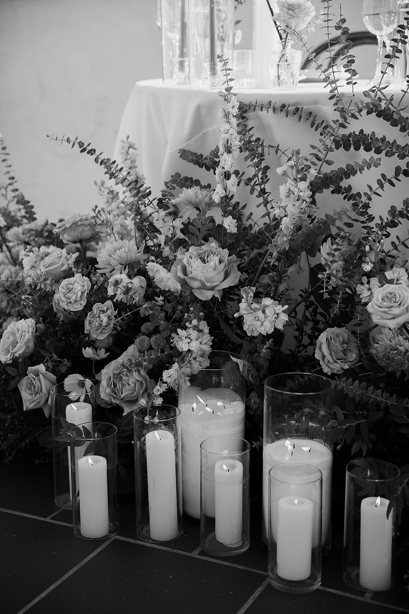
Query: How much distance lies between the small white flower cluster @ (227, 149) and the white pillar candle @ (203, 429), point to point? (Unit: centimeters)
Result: 48.2 cm.
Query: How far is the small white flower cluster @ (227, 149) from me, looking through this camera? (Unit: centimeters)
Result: 172.5 cm.
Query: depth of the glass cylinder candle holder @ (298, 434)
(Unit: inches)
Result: 65.4 in.
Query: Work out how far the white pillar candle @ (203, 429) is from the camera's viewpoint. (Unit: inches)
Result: 68.3 in.
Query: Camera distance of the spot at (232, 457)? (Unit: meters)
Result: 1.628 m.
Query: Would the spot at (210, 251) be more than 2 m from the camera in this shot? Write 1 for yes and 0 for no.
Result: 0
